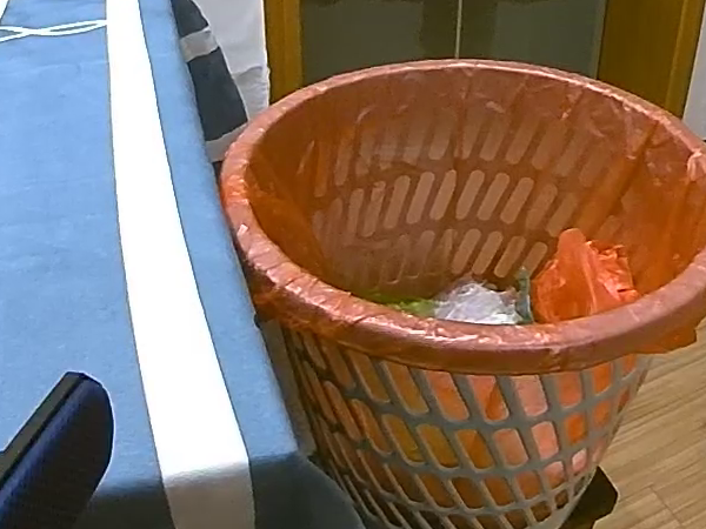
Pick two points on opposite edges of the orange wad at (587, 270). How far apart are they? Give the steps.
Real size ≈ 6.5 cm
Edge pixels: (532, 284), (627, 261)
Size in the image = √((627 − 532)² + (284 − 261)²) = 98 px
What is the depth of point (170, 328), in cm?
26.3
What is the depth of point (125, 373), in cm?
24.0
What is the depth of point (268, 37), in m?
1.24
